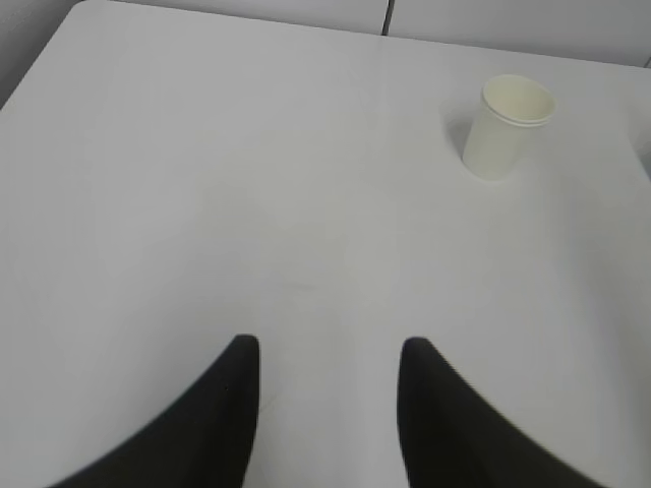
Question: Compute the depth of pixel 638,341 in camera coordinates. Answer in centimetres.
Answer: 41cm

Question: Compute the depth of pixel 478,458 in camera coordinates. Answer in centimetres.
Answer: 7cm

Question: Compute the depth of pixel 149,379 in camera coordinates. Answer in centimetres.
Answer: 35cm

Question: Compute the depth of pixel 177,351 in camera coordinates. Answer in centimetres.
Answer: 36cm

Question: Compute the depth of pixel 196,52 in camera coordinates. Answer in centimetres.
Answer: 62cm

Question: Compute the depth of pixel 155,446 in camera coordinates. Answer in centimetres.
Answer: 7cm

